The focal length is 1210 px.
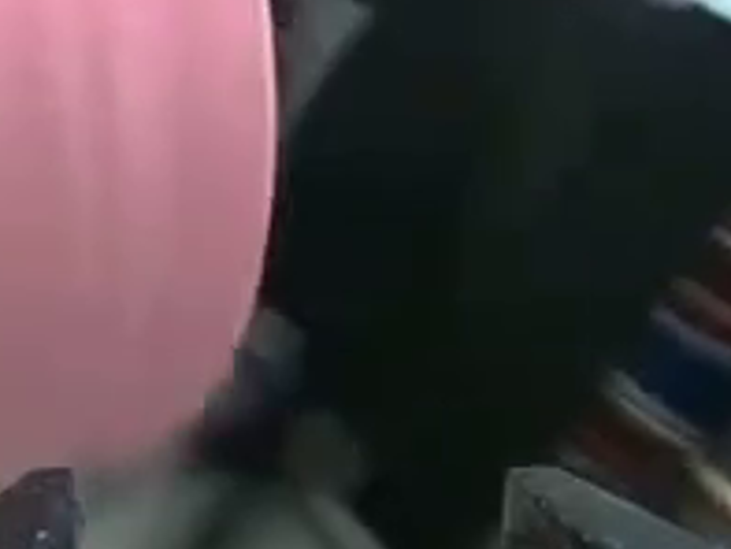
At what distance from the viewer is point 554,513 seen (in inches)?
3.86

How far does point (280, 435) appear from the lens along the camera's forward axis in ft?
2.294

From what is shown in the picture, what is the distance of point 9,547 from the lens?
85mm

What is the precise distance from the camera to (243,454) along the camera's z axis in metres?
0.694

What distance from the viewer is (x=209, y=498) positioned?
69.3 centimetres
